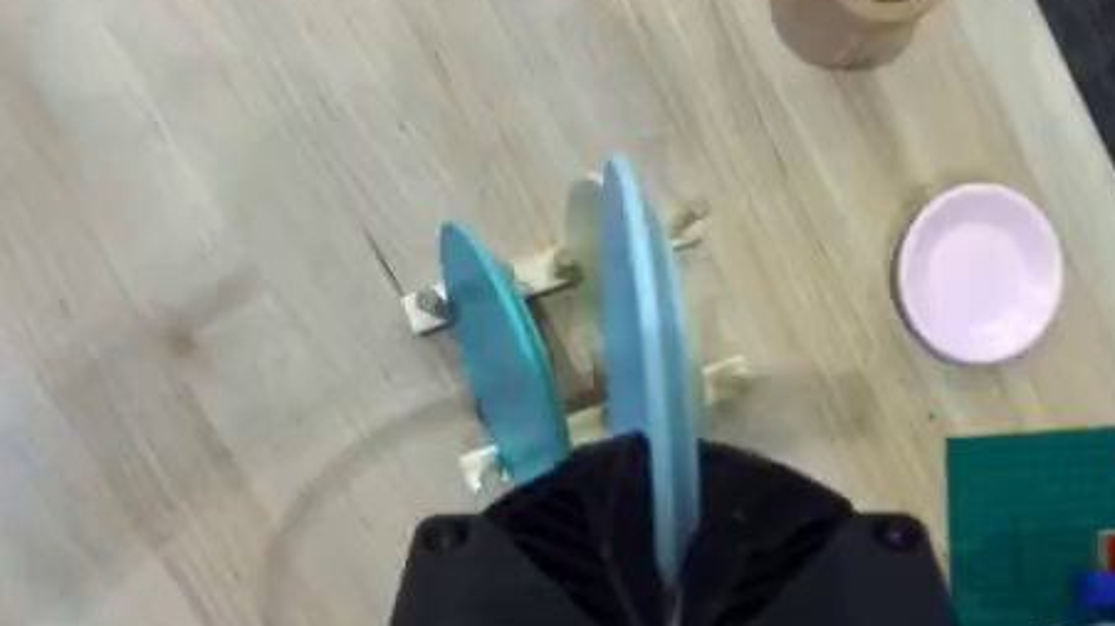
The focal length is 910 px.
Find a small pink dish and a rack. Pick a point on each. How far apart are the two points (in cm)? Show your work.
Small pink dish: pixel (980, 275), depth ≈ 41.0 cm
Rack: pixel (718, 379), depth ≈ 38.6 cm
Offset across the image ≈ 12.9 cm
Depth offset = 41.0 - 38.6 = 2.4 cm
Distance = √(offset across the image² + depth offset²) = √(12.9² + 2.4²) = 13.1 cm
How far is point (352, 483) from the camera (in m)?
0.373
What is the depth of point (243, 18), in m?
0.357
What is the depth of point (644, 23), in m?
0.386
